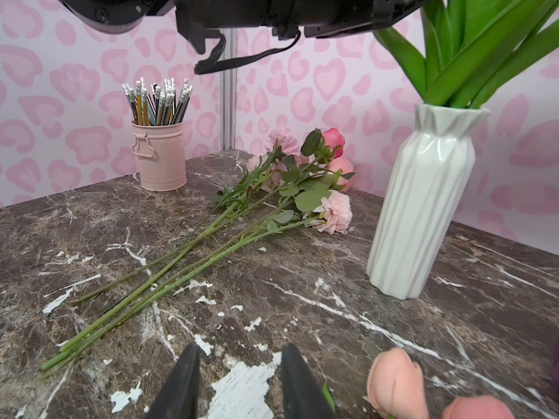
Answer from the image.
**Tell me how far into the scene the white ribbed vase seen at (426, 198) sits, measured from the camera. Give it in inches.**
10.3 in

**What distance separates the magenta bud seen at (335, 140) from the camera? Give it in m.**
0.504 m

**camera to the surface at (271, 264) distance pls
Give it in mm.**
337 mm

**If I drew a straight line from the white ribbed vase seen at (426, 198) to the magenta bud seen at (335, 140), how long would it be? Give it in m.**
0.268 m

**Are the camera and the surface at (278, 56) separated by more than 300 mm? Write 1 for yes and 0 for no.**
1

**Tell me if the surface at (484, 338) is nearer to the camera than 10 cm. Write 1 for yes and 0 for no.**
0

